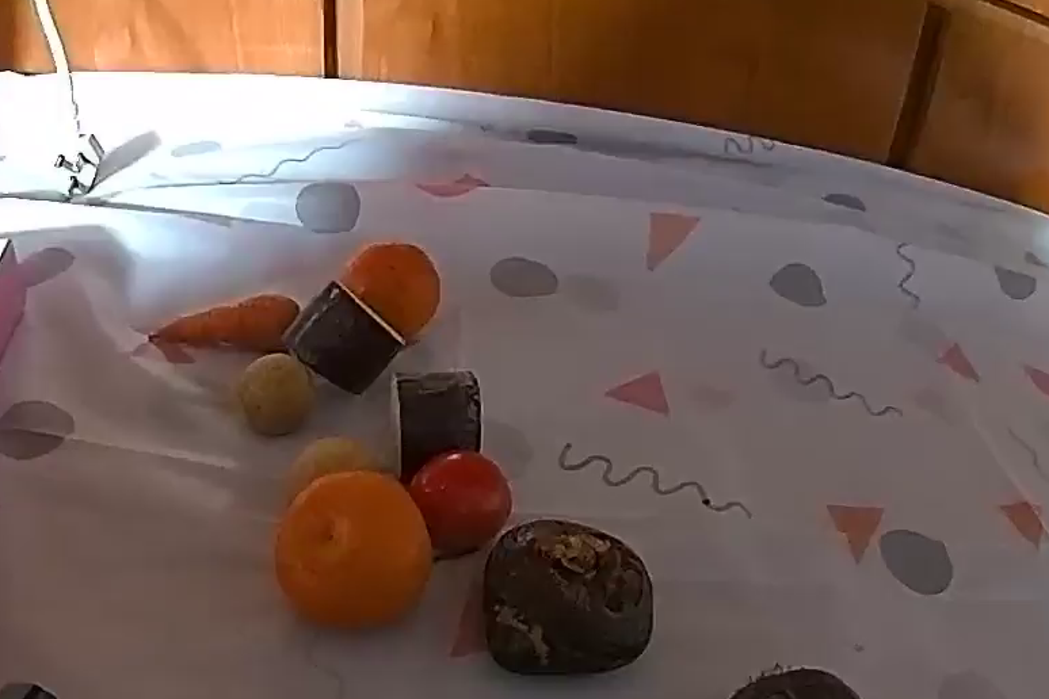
From the camera's spot, on which side of the dark round fruit near (564, 585) should I tell someone to look for the orange near (354, 549), left or right?
=> left
If I drag the carrot straight away from the dark round fruit near (564, 585), which way does it move in the image, left or right?
=> left
Tapping the small red fruit near (460, 488) on its left side as the camera sees it: will that move the small red fruit near (460, 488) away from the carrot?
=> yes
If this photo were printed on thin paper and viewed from the front, which side would the orange near (354, 549) be on, right or left?
=> left
